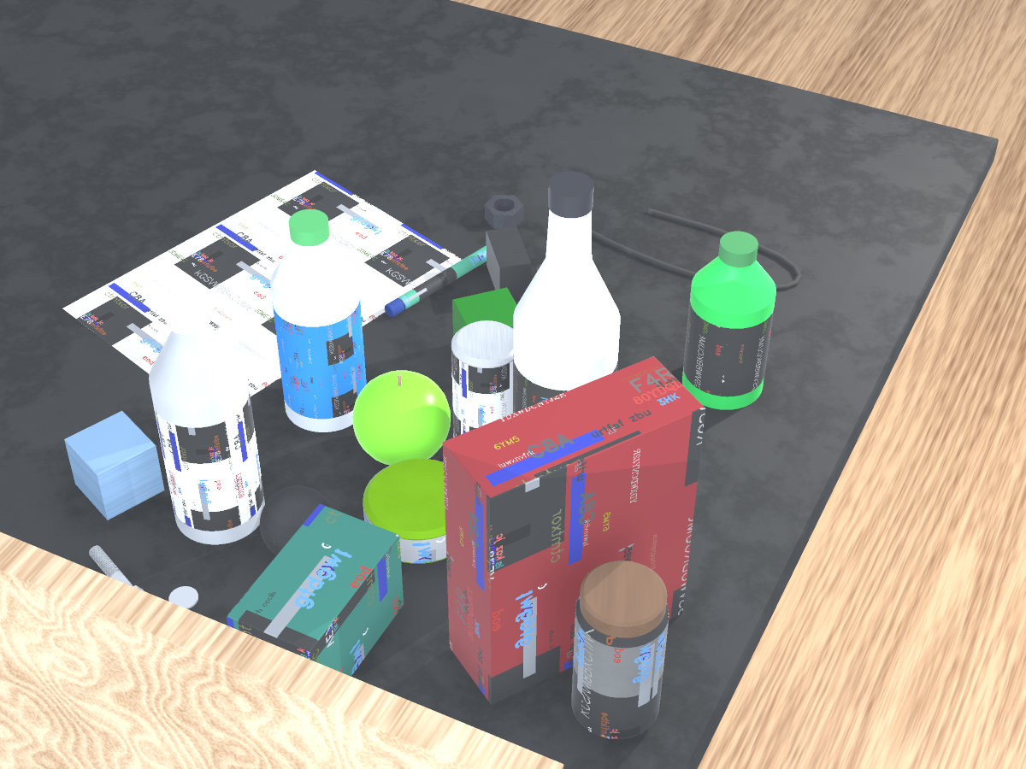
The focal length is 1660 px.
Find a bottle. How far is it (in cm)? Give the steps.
Location: (318, 327)
Endpoints: (275, 325), (360, 315)
Apparent span = sqrt((360 - 275)**2 + (325 - 315)**2) = 86 px
True span ~ 6.7 cm
Distance = focal length * true span / apparent span = 1660 * 6.7 / 86 = 129.3 cm
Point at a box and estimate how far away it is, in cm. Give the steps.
Location: (564, 516)
Endpoints: (447, 581), (697, 479)
Apparent span = sqrt((697 - 447)**2 + (581 - 479)**2) = 270 px
True span ~ 18.3 cm
Distance = focal length * true span / apparent span = 1660 * 18.3 / 270 = 112.5 cm
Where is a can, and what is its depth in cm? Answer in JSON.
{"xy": [410, 507], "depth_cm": 124.6}
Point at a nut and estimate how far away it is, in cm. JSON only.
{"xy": [504, 211], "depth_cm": 155.5}
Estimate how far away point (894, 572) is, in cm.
206.1
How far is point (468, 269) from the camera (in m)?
1.507
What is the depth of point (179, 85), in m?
1.748
